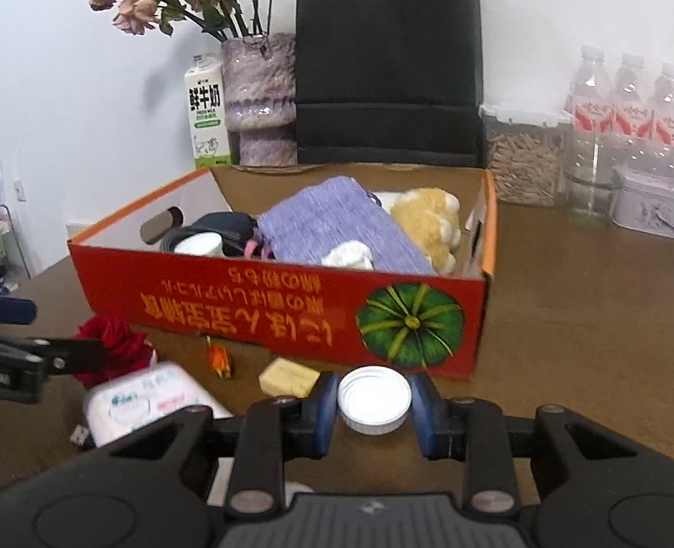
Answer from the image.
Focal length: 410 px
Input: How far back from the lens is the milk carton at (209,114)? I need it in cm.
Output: 63.6cm.
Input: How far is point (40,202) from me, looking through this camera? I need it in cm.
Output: 120.2cm.
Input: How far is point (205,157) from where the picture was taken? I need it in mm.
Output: 673mm.
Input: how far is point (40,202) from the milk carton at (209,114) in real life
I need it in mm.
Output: 1046mm.
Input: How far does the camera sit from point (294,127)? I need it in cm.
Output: 60.9cm.
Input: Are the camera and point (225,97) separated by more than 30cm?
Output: Yes.
